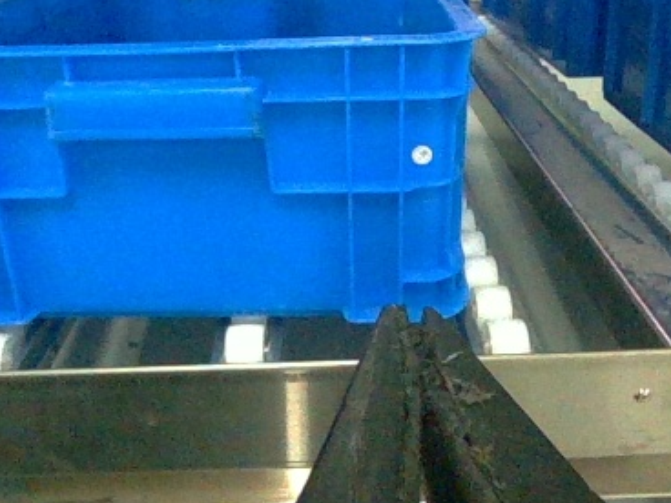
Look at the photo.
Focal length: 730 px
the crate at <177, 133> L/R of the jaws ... left
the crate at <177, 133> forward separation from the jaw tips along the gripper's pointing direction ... 23.1 centimeters
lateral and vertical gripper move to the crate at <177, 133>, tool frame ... left 8.5 centimeters, then down 8.8 centimeters
